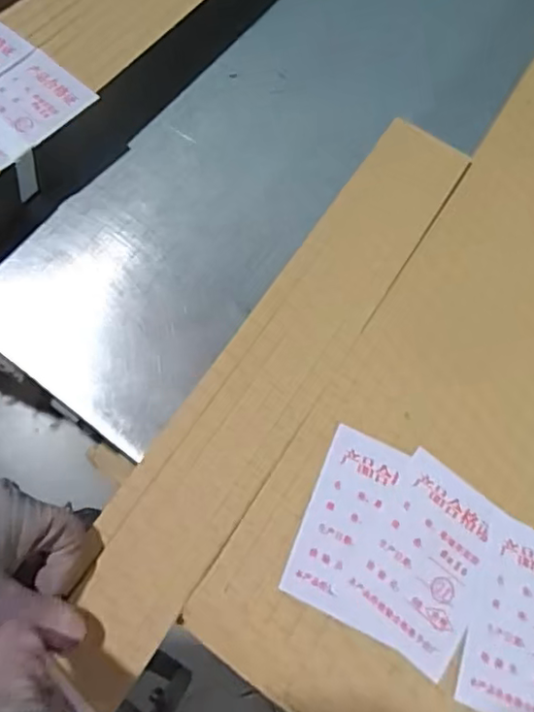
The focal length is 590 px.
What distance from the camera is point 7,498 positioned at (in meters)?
0.341

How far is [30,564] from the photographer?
1.169ft

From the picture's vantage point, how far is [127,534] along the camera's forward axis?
385mm

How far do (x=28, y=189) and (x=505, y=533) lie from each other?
439 millimetres

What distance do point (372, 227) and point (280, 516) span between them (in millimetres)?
221

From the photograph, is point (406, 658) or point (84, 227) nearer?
point (406, 658)

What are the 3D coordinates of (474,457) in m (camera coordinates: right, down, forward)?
(0.138, 0.063, 0.423)

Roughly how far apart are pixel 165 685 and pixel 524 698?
875 millimetres

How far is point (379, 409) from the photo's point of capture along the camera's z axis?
425mm

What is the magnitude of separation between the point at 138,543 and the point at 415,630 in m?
0.171

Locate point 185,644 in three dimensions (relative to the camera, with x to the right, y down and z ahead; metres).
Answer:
(-0.145, 0.490, 1.152)

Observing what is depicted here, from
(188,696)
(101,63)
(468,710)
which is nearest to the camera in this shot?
(468,710)

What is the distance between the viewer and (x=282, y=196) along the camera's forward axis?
521 mm

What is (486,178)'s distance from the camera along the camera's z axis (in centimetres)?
47.7

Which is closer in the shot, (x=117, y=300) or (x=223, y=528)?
(x=223, y=528)

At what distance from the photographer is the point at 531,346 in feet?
1.506

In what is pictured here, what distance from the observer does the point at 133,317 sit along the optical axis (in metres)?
0.483

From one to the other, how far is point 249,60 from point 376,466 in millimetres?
414

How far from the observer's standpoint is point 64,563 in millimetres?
357

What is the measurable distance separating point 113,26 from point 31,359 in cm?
30.0

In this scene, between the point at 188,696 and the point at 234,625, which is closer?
the point at 234,625

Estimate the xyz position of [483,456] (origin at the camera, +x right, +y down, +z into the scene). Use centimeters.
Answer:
(14.5, 6.3, 42.5)

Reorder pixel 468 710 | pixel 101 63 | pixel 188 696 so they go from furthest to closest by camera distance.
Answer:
pixel 188 696, pixel 101 63, pixel 468 710
